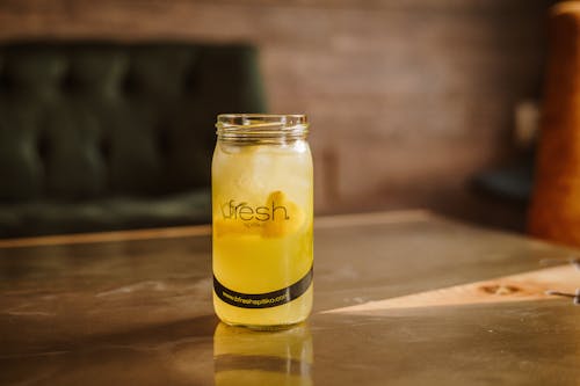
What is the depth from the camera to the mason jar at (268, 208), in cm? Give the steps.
Edge pixels: (262, 114), (261, 327)
Real span across the line of sight: about 20.6 cm
Apparent span = sqrt((262 - 261)^2 + (327 - 114)^2) = 213 px
Focal length: about 630 px
Distance = focal length * real span / apparent span = 630 * 20.6 / 213 = 60.9 cm
